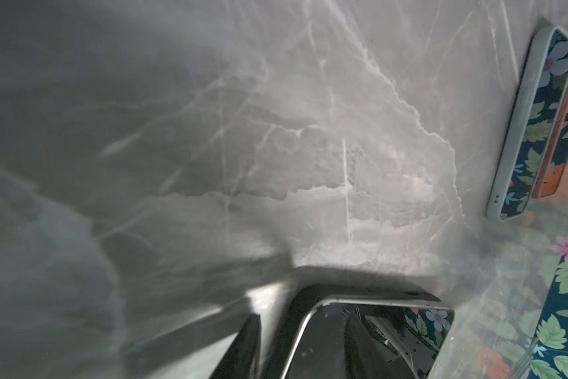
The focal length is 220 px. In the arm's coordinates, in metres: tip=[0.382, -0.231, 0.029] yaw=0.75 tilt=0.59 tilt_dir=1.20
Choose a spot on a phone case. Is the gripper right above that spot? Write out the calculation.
Phone case: at (553, 47)
Spot straight below the gripper: (288, 309)
Offset right in the image ≈ 0.229 m
Offset up in the image ≈ 0.142 m
Image right, in the arm's axes = (cos(yaw), sin(yaw)) = (cos(0.75), sin(0.75)) = (0.732, 0.682)
Image up, in the arm's axes = (-sin(yaw), cos(yaw)) = (-0.682, 0.732)
Move = offset right * image right + offset up * image up = 0.229 * (0.732, 0.682) + 0.142 * (-0.682, 0.732) = (0.071, 0.260) m
Target = tip + move = (0.382, -0.231) + (0.071, 0.260) = (0.453, 0.029) m
Length of the move = sqrt(0.071^2 + 0.260^2) = 0.270 m
Lined up (within 0.02 m)? 0.270 >= 0.02, so no
